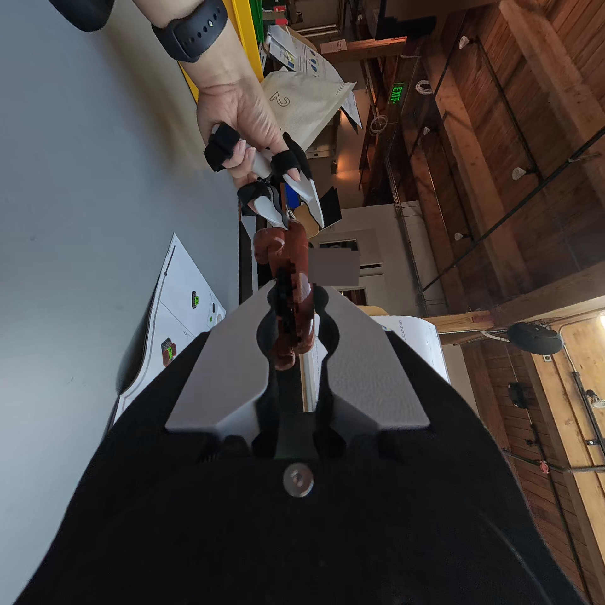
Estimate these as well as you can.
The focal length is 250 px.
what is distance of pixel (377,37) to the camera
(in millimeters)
4181 mm

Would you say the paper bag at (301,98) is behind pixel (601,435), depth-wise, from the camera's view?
nope

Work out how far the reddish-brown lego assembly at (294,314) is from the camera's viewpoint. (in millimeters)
124 mm

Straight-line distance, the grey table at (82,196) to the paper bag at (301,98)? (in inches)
20.7 in

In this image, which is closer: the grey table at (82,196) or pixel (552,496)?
the grey table at (82,196)

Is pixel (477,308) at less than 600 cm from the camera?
yep

